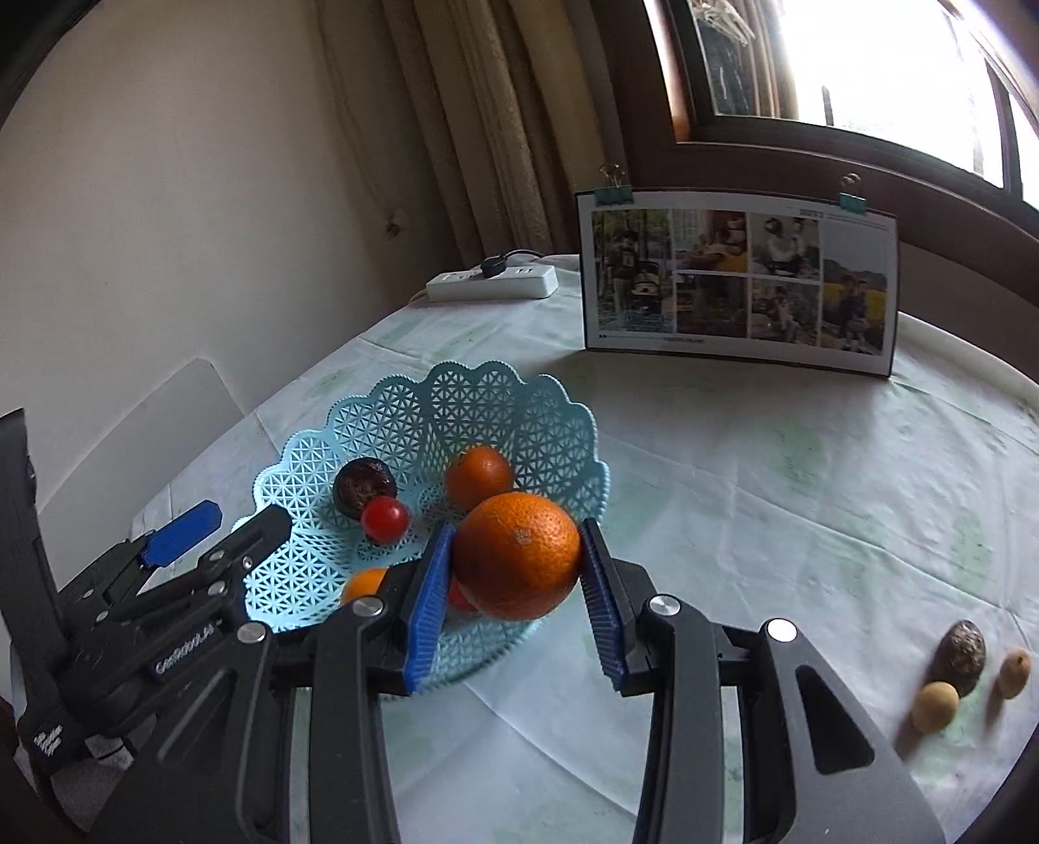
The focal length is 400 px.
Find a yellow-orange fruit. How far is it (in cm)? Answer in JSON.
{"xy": [364, 583], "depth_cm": 17.0}
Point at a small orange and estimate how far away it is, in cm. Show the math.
Location: (479, 478)
Opposite edges: (446, 491), (507, 460)
Size in pixels = sqrt((507 - 446)**2 + (491 - 460)**2) = 68 px
True size ~ 3.9 cm
Distance from the camera = focal length * true size / size in pixels = 400 * 3.9 / 68 = 22.9 cm
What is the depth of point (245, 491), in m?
0.31
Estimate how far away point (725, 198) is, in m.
0.25
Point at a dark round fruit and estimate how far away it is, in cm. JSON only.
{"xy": [364, 487], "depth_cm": 23.7}
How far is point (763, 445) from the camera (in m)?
0.23
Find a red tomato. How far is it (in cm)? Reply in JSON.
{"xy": [385, 520], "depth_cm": 21.7}
